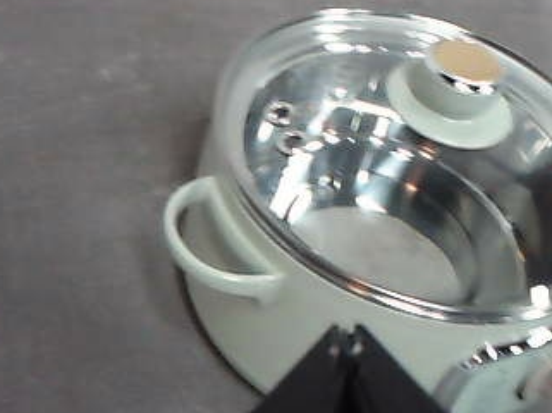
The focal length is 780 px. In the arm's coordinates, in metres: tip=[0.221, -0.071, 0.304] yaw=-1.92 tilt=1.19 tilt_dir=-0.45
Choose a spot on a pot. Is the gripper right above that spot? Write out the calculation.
Pot: at (300, 305)
Spot straight below the gripper: below the image
Offset right in the image ≈ 0.020 m
Offset up in the image ≈ 0.152 m
Image right, in the arm's axes = (cos(yaw), sin(yaw)) = (cos(-1.92), sin(-1.92)) = (-0.342, -0.940)
Image up, in the arm's axes = (-sin(yaw), cos(yaw)) = (0.940, -0.342)
Move = offset right * image right + offset up * image up = 0.020 * (-0.342, -0.940) + 0.152 * (0.940, -0.342) = (0.136, -0.071) m
Goal = tip + move = (0.221, -0.071) + (0.136, -0.071) = (0.357, -0.142) m
Distance to move = sqrt(0.136^2 + (-0.071)^2) = 0.153 m
Lined up (within 0.02 m)? 0.153 >= 0.02, so no
